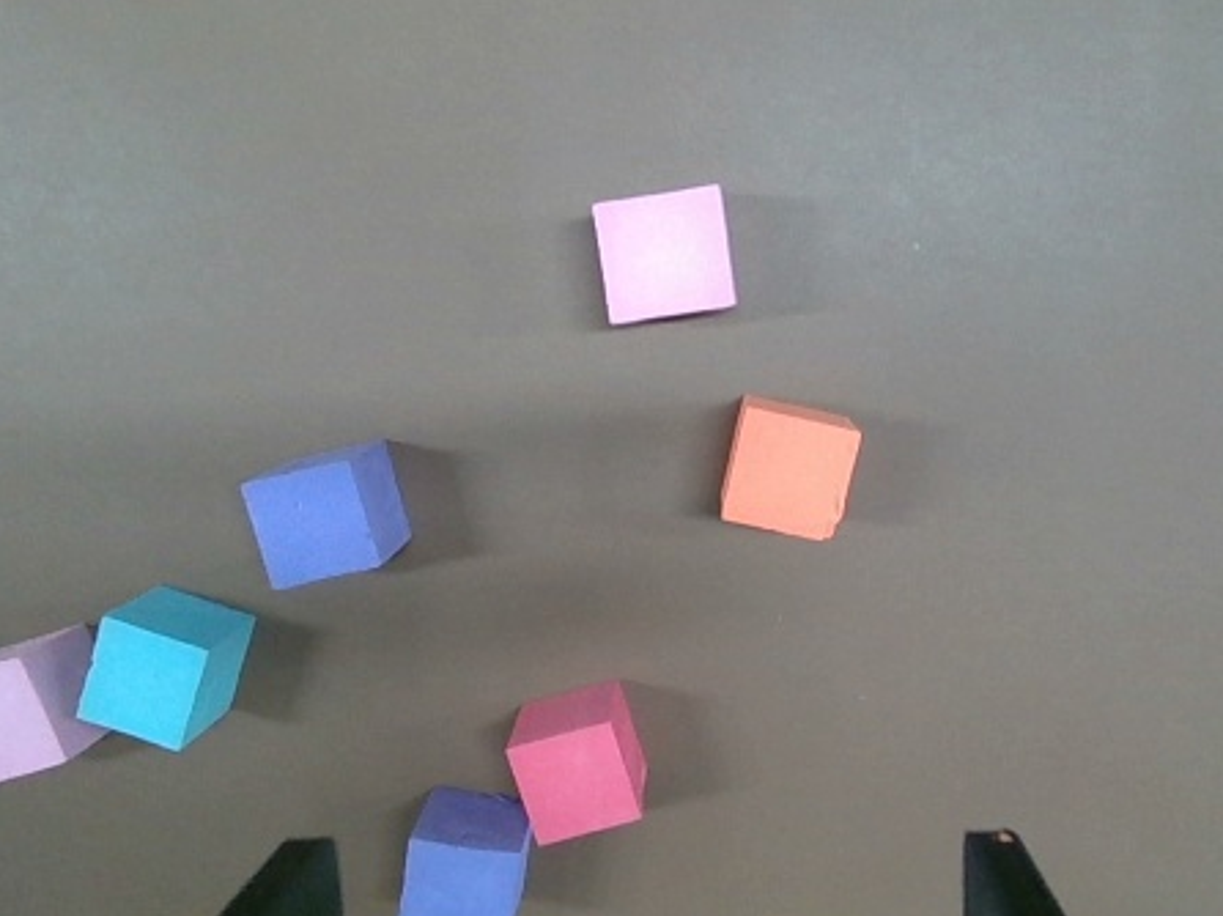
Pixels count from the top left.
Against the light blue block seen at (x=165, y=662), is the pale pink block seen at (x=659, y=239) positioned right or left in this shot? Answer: right
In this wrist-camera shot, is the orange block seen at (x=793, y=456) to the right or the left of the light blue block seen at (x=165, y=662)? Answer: right
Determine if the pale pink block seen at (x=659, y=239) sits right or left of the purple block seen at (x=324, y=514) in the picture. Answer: right
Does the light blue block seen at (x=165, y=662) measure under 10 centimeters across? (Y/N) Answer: Y
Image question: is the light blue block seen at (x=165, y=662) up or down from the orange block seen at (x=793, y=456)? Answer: down
